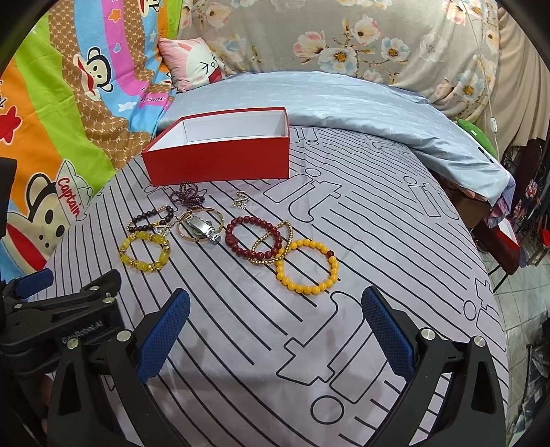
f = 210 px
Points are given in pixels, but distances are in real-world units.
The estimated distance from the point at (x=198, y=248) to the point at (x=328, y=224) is 15.2 centimetres.
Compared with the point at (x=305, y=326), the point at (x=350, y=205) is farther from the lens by 10.2 centimetres.
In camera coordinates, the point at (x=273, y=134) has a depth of 42.8 centimetres.
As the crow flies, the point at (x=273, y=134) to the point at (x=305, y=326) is 39.1 centimetres.
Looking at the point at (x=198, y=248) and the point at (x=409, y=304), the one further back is the point at (x=198, y=248).
